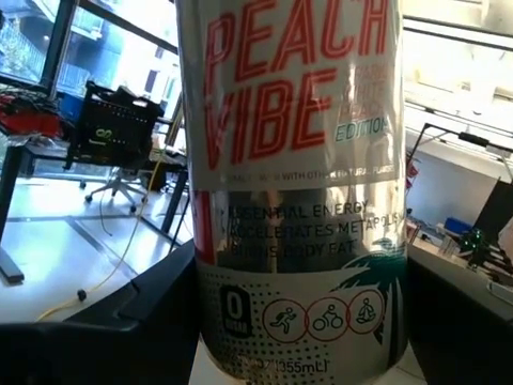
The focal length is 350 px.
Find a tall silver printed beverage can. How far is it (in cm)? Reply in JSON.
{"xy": [292, 73], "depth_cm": 7.1}
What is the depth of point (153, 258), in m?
2.807
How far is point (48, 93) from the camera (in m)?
3.361
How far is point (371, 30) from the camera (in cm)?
7.3
